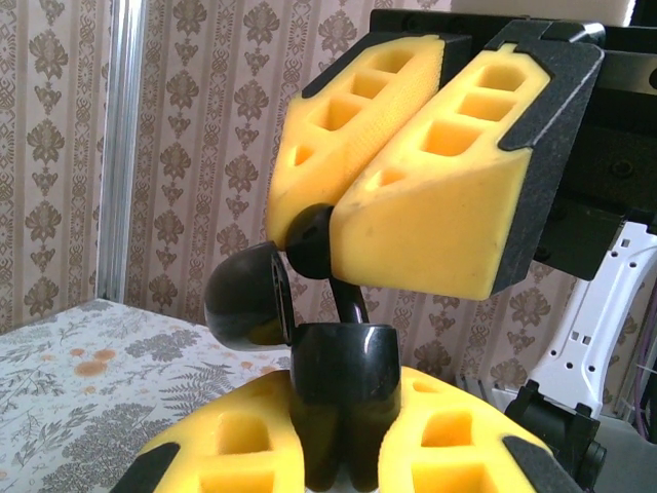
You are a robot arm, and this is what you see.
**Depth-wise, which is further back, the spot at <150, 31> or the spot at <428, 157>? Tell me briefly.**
the spot at <150, 31>

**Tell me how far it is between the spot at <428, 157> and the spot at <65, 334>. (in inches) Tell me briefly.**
29.1in or so.

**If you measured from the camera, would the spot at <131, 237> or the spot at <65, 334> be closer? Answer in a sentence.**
The spot at <65, 334> is closer to the camera.

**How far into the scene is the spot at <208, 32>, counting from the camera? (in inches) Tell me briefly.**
28.9in or so.

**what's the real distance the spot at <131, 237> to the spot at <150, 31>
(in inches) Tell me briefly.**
Straight line: 16.0in.

